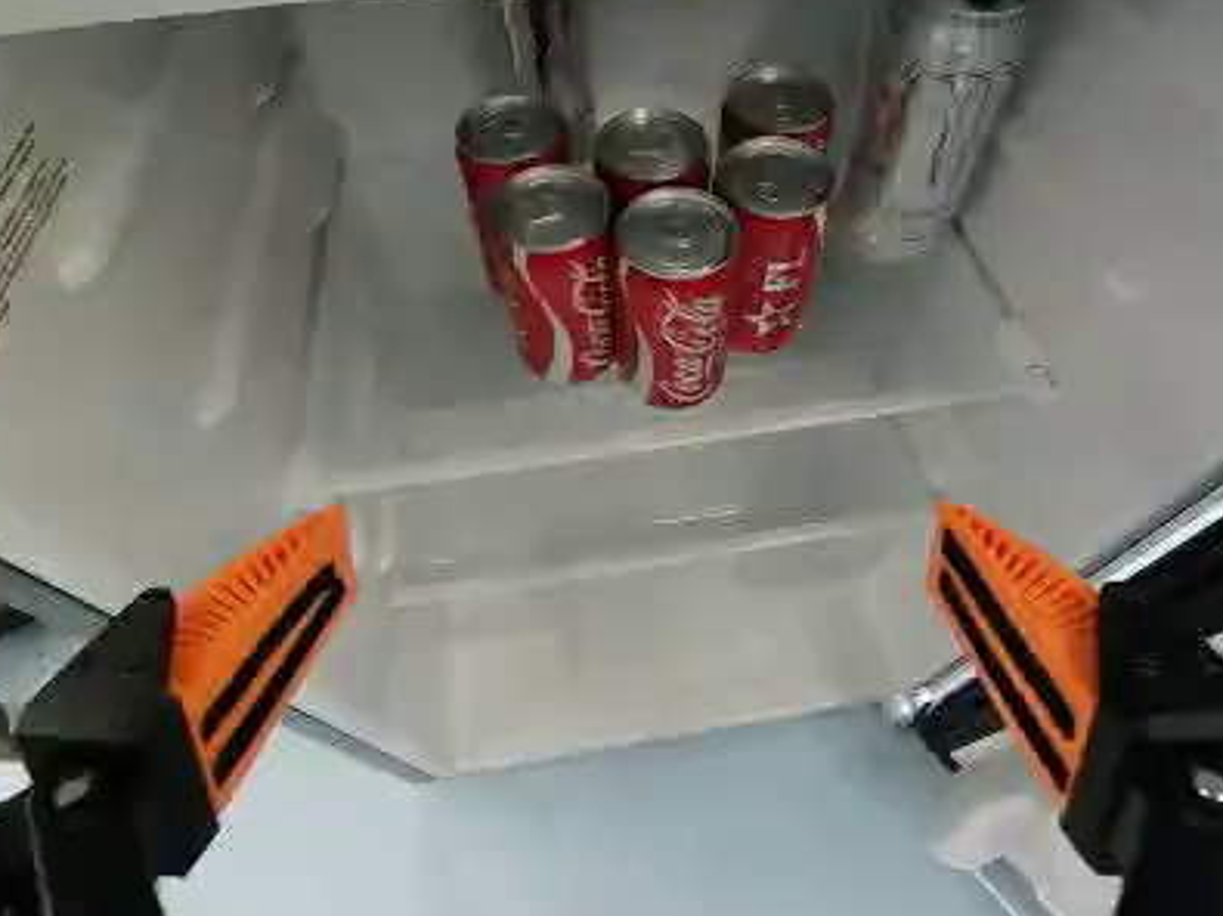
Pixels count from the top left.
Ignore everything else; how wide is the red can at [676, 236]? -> Maybe 4.7 cm.
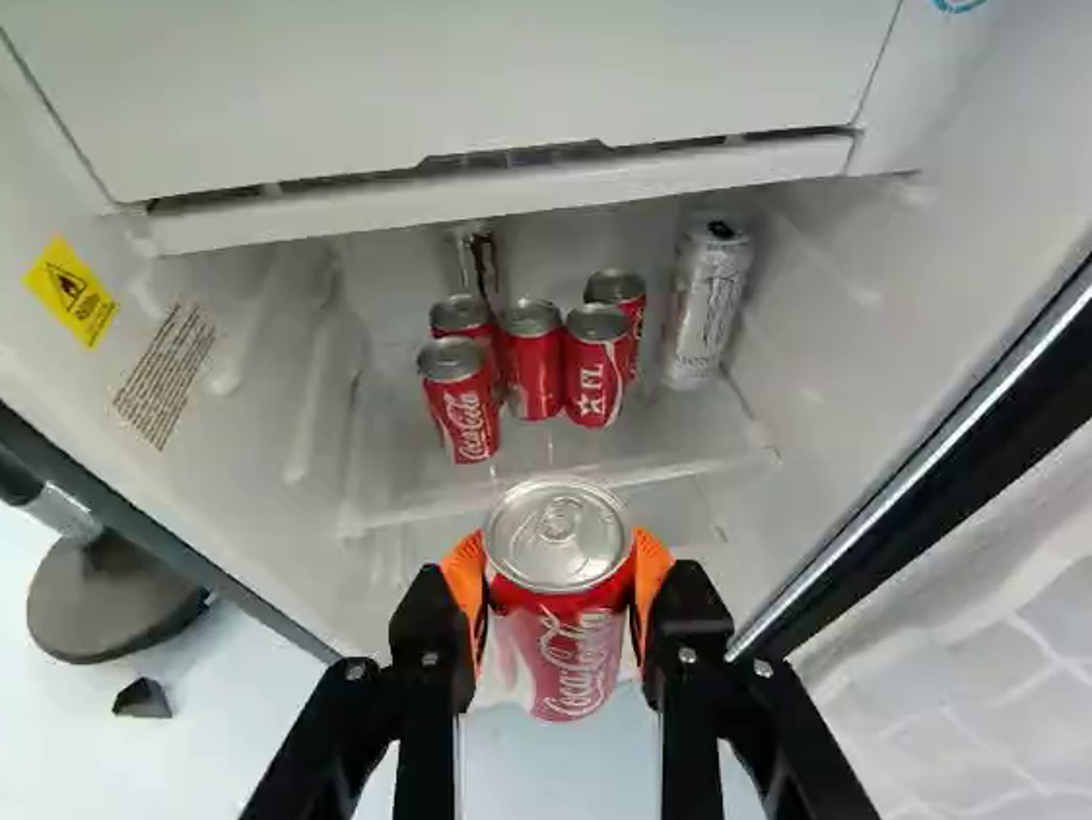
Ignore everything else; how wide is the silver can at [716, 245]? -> Maybe 5.6 cm.
